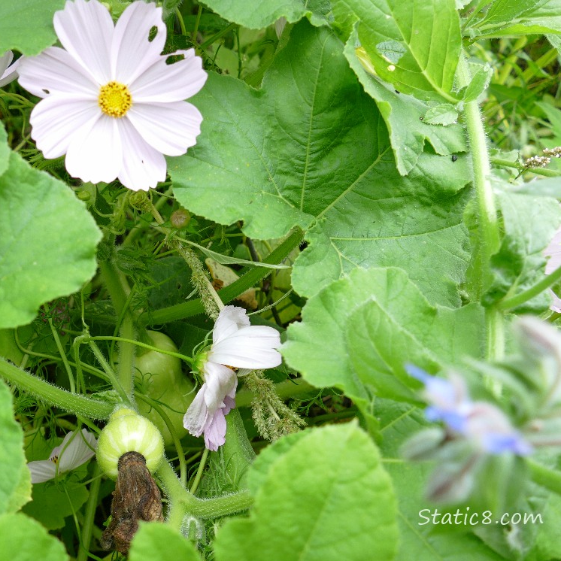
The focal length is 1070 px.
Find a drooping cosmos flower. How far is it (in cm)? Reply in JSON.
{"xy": [223, 368], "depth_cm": 42.3}
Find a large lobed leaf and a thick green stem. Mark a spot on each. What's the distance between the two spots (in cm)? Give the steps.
Large lobed leaf: pixel (324, 172), depth: about 43.7 cm
Thick green stem: pixel (483, 213), depth: about 40.6 cm
Difference across the image: about 5.9 cm
Depth difference = 43.7 - 40.6 = 3.1 cm
Straight-line distance = sqrt(difference across the image^2 + depth difference^2) = sqrt(5.9^2 + 3.1^2) = 6.7 cm
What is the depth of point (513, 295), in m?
0.377
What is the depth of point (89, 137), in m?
0.411
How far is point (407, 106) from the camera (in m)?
0.437
